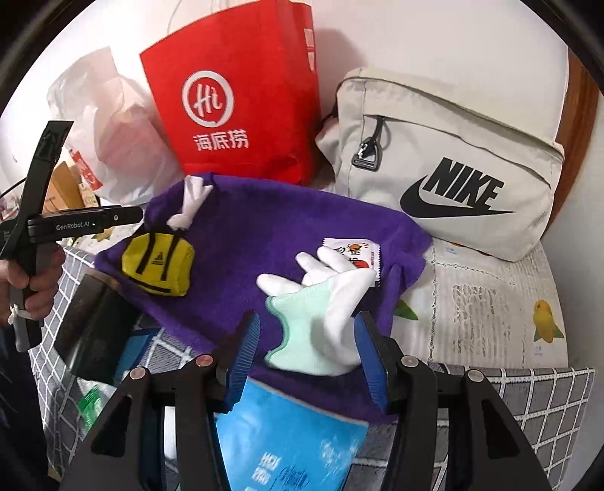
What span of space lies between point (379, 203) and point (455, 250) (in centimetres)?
11.3

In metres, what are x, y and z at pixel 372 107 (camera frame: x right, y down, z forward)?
(0.072, -0.165, 0.212)

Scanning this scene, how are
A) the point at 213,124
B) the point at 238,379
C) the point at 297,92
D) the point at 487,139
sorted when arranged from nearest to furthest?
the point at 238,379
the point at 487,139
the point at 297,92
the point at 213,124

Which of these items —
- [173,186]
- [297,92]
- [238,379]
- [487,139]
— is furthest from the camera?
[173,186]

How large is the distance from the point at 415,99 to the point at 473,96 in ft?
0.244

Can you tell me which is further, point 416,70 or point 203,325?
point 416,70

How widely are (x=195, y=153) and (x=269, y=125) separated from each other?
5.66 inches

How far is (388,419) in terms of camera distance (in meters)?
0.142

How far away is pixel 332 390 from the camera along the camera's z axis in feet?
0.461

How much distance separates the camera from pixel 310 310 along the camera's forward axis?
169 mm

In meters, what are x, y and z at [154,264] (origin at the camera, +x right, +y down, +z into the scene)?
(-0.185, 0.009, 0.239)

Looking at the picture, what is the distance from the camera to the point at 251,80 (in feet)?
0.659

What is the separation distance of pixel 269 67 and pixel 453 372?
345mm

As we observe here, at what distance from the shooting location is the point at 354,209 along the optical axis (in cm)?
25.5

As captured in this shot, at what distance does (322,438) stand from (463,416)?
0.273 feet

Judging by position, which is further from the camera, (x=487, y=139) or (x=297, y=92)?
(x=297, y=92)

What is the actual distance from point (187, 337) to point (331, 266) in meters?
0.145

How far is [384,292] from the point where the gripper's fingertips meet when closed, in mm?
87

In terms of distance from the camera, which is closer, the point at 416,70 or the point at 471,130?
the point at 471,130

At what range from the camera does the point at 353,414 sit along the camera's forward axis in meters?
0.120

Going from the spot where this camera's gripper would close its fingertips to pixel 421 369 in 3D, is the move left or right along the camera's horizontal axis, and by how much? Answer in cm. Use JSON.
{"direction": "right", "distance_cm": 4.0}

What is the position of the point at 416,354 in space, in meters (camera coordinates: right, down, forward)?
(0.098, 0.088, 0.180)

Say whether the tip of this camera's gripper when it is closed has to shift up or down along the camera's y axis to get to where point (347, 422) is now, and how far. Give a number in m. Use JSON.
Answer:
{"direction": "down", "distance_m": 0.059}

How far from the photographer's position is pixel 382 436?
13.5cm

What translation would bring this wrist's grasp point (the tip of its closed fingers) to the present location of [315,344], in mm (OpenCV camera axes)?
(5, 24, 23)

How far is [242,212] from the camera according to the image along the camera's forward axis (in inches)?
11.96

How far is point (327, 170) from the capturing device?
0.351 metres
